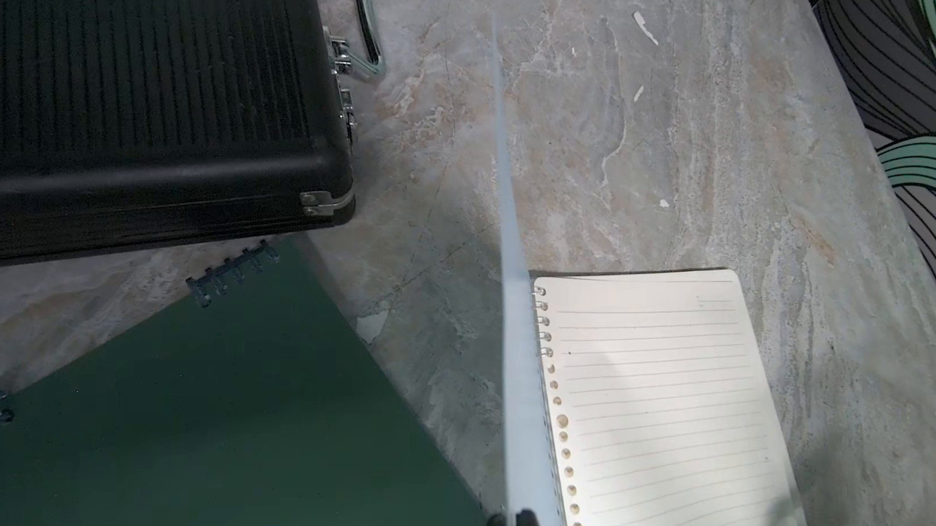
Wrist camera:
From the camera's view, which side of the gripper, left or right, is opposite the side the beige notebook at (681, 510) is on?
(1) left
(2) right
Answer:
1
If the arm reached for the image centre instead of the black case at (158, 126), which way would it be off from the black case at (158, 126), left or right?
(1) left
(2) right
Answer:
2
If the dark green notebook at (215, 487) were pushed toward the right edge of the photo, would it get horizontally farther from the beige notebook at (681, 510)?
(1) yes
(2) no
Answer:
2
